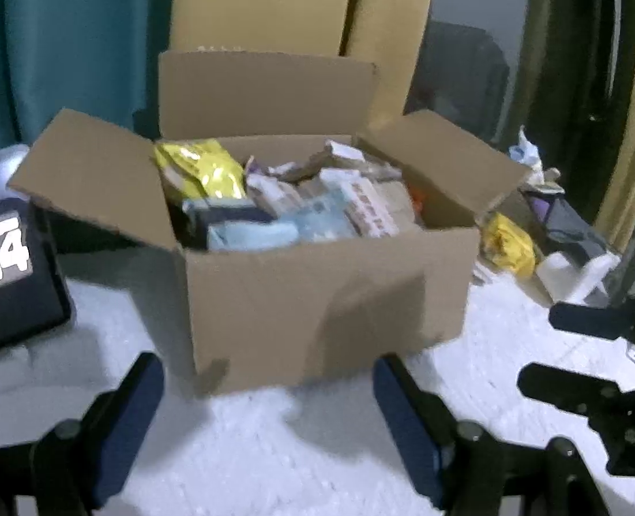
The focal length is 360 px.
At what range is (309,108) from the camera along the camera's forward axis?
1.384ft

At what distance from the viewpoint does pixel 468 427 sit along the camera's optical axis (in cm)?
7.5

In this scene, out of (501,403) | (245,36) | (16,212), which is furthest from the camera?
(245,36)

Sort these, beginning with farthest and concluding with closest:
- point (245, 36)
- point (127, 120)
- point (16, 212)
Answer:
point (127, 120), point (245, 36), point (16, 212)

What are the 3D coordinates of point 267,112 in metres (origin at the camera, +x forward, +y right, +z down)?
(0.408, -0.057, -0.180)

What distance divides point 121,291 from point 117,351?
86 mm

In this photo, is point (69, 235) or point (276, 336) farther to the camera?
point (69, 235)

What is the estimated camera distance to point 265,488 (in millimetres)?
208

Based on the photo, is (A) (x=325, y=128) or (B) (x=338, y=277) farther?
(A) (x=325, y=128)

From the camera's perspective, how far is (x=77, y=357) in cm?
25.7

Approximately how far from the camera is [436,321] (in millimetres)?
323

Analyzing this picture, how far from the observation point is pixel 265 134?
1.413 feet

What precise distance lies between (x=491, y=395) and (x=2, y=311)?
47.5 centimetres

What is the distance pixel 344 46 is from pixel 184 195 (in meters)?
0.270

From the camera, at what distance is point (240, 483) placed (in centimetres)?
20.8

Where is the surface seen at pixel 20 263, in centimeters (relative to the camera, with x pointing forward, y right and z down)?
(23.7, -26.7, 0.3)

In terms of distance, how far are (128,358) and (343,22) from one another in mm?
425

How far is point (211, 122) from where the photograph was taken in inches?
15.50

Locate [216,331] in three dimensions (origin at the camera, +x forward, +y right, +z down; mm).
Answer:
(241, -71, 53)

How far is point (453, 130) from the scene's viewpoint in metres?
0.421

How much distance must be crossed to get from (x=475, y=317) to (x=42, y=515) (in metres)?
0.431

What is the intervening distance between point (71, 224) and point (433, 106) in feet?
2.524

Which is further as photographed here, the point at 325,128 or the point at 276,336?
the point at 325,128
